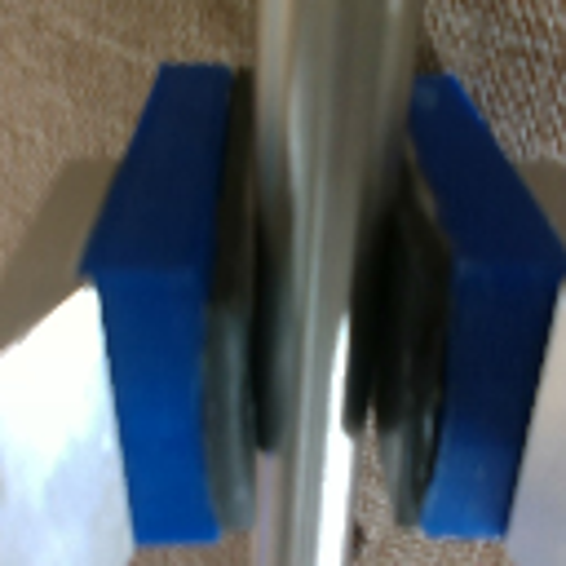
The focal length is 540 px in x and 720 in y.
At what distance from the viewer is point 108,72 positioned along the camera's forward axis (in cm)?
36.2

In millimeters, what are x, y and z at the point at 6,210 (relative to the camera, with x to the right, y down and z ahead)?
(-213, -41, 424)

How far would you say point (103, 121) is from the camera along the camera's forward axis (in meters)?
0.376

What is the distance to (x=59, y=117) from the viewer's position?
1.288 feet

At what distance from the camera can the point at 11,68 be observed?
393 mm

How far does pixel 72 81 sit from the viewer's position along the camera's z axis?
37.7 cm

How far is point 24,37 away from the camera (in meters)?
0.382

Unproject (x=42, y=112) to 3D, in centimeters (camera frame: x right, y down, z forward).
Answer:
(-17.4, -9.1, 39.8)

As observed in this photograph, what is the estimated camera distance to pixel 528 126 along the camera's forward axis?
272 mm

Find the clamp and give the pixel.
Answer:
(316, 289)

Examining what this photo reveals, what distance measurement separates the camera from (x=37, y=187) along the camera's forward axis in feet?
1.389

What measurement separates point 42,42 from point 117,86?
6.3 centimetres
